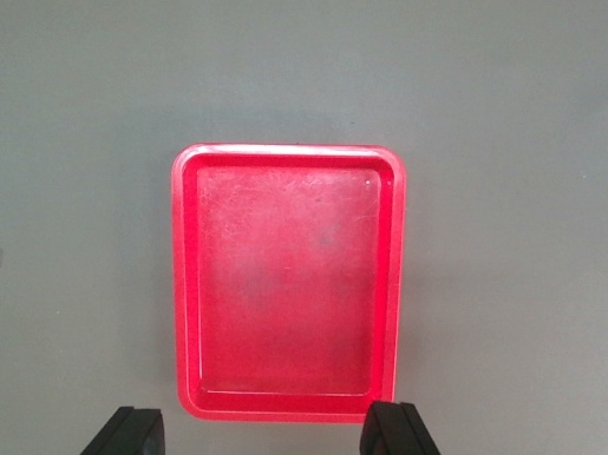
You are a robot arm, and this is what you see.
Query: How broad is the red tray at column 288, row 231? Report lengths in inches.
Result: about 10.3 in
Query: How far away from the viewer does the red tray at column 288, row 231 sit? Report lengths in inches.
Result: about 21.8 in
